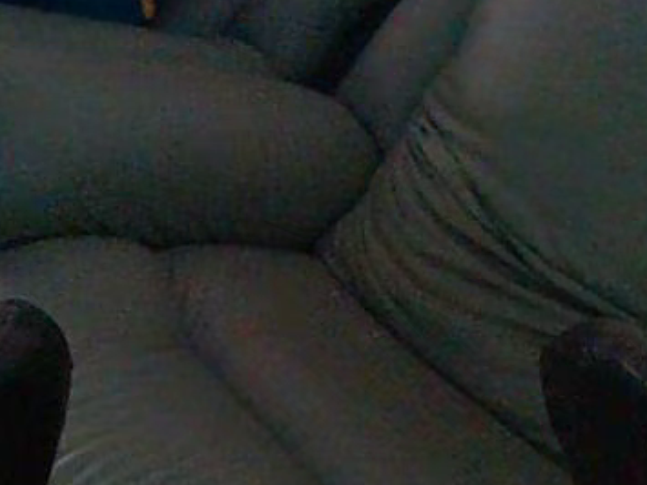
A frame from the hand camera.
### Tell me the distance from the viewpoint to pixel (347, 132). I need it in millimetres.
921

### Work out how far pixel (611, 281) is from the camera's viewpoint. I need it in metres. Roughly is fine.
0.73

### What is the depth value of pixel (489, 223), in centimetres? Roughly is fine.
79

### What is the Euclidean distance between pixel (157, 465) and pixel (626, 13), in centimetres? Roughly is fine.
61

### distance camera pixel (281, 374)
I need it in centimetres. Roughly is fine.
65

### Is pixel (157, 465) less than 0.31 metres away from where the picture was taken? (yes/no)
no

